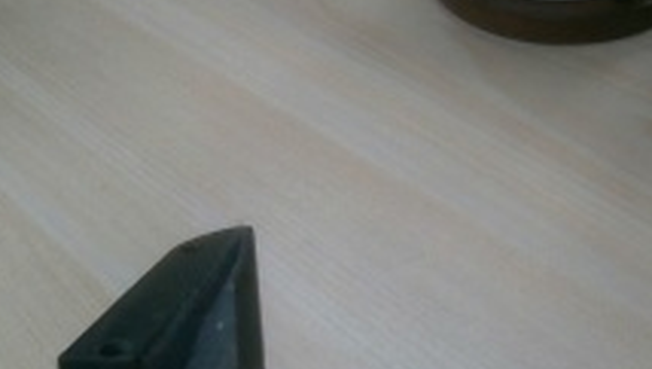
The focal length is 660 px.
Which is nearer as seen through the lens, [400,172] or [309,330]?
[309,330]

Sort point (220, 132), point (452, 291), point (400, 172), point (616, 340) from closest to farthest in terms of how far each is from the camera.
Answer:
point (616, 340) < point (452, 291) < point (400, 172) < point (220, 132)

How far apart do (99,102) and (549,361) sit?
19.0 centimetres

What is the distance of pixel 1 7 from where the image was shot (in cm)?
32.5

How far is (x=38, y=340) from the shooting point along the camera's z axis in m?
0.19

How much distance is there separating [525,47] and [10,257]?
0.601ft

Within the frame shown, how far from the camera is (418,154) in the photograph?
0.689ft

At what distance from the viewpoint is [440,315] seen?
170mm

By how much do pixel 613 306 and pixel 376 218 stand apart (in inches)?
2.85

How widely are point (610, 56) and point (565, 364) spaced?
0.396 feet

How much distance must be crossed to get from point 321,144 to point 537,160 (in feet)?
0.23

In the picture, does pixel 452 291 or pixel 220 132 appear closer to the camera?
pixel 452 291

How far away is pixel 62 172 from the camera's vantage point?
0.24 meters

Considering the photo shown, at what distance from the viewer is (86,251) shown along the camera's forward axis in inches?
8.38

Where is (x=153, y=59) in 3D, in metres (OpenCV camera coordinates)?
(-0.066, -0.049, 0.276)

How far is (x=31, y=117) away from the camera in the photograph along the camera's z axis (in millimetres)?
266

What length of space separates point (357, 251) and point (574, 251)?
0.199ft

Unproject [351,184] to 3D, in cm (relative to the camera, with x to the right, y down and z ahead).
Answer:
(0.9, 0.0, 20.8)

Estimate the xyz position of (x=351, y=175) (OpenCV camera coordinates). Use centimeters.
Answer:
(0.9, -0.3, 21.0)

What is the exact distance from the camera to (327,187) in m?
0.21

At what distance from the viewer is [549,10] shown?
8.88 inches

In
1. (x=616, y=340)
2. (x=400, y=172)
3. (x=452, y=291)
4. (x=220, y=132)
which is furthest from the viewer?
(x=220, y=132)
